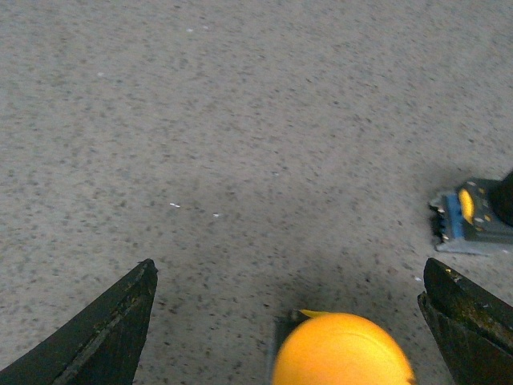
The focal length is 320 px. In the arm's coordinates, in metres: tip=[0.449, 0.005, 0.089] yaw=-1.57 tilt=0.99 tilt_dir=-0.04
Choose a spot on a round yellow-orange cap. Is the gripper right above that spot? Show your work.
Round yellow-orange cap: pixel (335, 348)
Going straight down, the gripper lands at: (263, 297)
Gap right in the picture ~ 0.011 m
Gap up in the picture ~ -0.025 m
Picture right, in the arm's axes = (cos(yaw), sin(yaw)) = (cos(-1.57), sin(-1.57)) = (0.001, -1.000)
Picture up, in the arm's axes = (-sin(yaw), cos(yaw)) = (1.000, 0.001)
Move = gap right * picture right + gap up * picture up = 0.011 * (0.001, -1.000) + (-0.025) * (1.000, 0.001) = (-0.025, -0.011) m
Goal = tip + move = (0.449, 0.005) + (-0.025, -0.011) = (0.424, -0.006) m
Length of the move = sqrt((-0.025)**2 + (-0.011)**2) = 0.027 m
Lined up (within 0.02 m)? 0.027 >= 0.02, so no
